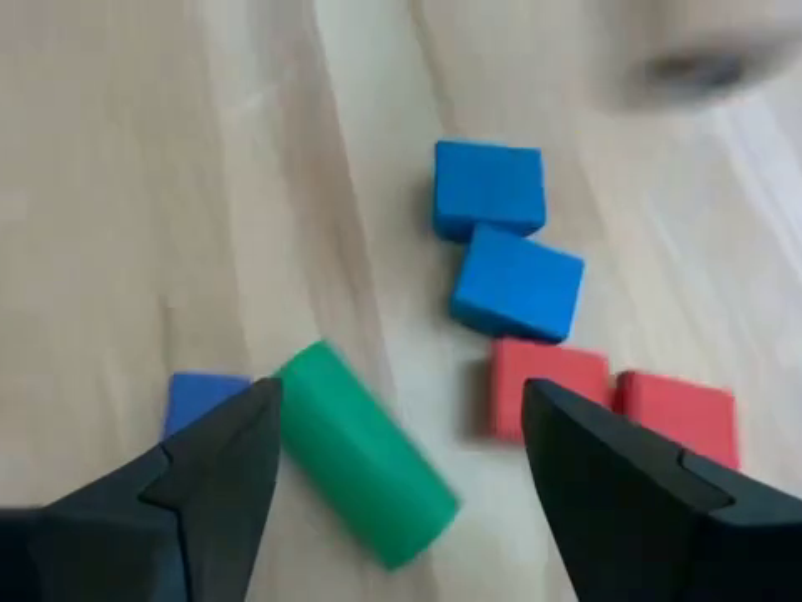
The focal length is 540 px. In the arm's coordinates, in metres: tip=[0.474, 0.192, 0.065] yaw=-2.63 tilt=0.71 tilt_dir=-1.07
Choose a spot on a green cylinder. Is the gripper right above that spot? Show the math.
Green cylinder: at (365, 452)
Going straight down, the gripper lands at: (389, 425)
Offset right in the picture ≈ -0.007 m
Offset up in the picture ≈ -0.008 m
Picture right, in the arm's axes = (cos(yaw), sin(yaw)) = (cos(-2.63), sin(-2.63)) = (-0.872, -0.490)
Picture up, in the arm's axes = (-sin(yaw), cos(yaw)) = (0.490, -0.872)
Move = offset right × picture right + offset up × picture up = -0.007 × (-0.872, -0.490) + (-0.008) × (0.490, -0.872) = (0.002, 0.010) m
Target = tip + move = (0.474, 0.192) + (0.002, 0.010) = (0.476, 0.202) m
Length of the move = √(0.002² + 0.010²) = 0.010 m
Lined up (within 0.02 m)? 0.010 < 0.02, so yes
